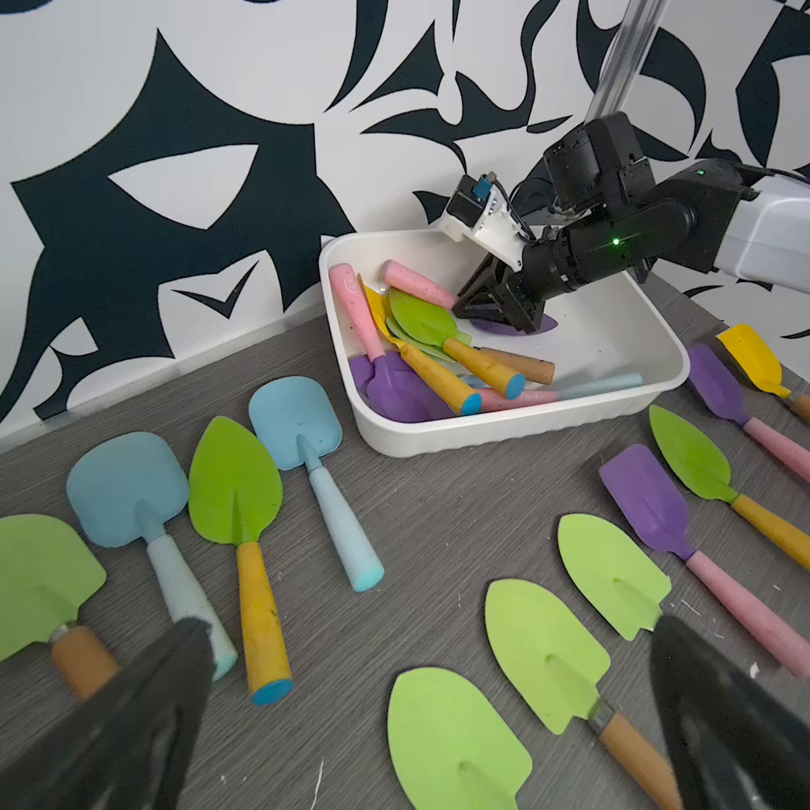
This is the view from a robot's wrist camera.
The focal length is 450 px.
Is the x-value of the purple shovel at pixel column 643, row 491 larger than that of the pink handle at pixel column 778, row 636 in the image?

no

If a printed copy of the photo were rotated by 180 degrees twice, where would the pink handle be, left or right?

right

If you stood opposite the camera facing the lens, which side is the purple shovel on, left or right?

left

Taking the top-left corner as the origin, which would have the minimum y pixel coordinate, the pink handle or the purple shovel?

the purple shovel

